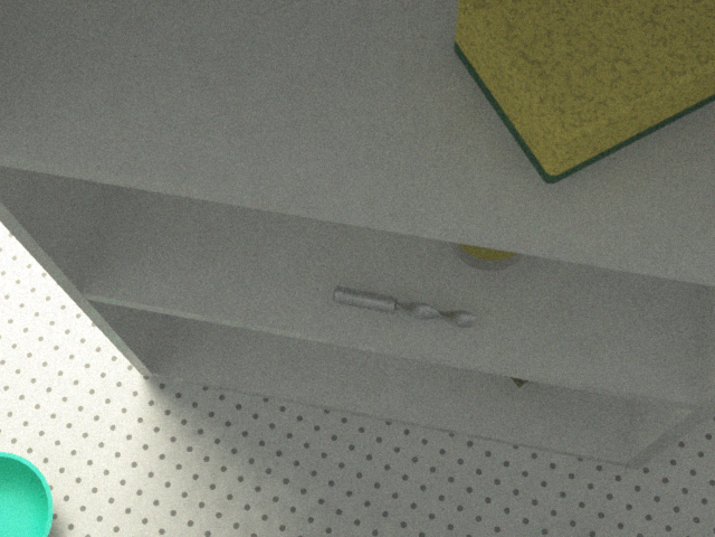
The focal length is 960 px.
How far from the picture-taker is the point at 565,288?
20.27 inches

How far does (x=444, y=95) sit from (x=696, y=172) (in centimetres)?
9.8

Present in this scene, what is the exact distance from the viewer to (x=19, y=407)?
68.1cm

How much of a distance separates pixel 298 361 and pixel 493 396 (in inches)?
5.39

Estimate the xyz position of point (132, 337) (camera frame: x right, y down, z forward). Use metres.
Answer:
(-0.145, 0.044, 0.620)

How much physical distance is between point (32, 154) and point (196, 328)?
33.2cm

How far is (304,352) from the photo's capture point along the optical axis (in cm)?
67.8

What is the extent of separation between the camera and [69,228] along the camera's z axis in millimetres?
492

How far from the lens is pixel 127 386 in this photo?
0.684m

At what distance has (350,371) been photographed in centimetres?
67.2

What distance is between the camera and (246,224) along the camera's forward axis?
1.754 ft

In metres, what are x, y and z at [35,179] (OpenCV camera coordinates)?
(-0.149, -0.041, 0.443)

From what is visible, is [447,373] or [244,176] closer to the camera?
[244,176]

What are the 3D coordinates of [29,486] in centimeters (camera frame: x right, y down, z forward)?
(-22.2, 14.7, 65.2)

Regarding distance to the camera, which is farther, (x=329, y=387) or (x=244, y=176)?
(x=329, y=387)

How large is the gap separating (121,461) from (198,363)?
85 millimetres

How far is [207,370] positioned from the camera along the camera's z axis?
67.6 centimetres

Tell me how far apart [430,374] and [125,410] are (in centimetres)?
21.6

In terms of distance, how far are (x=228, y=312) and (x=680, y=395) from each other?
239mm

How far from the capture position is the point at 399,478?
0.654 meters
